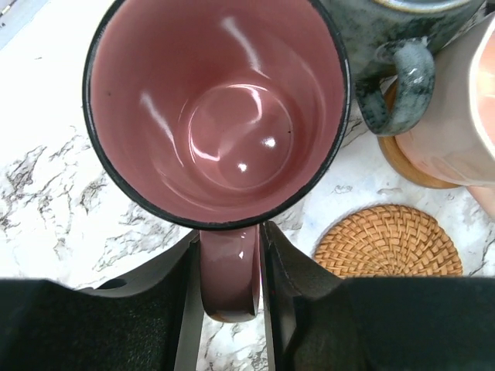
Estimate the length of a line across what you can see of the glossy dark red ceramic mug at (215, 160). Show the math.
Real size ≈ 7.4 cm
Endpoints: (100, 160), (331, 160)
Size in pixels = 331 − 100 = 231 px
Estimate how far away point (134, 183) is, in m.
0.10
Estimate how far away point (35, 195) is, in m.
0.23
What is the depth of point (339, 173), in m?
0.22
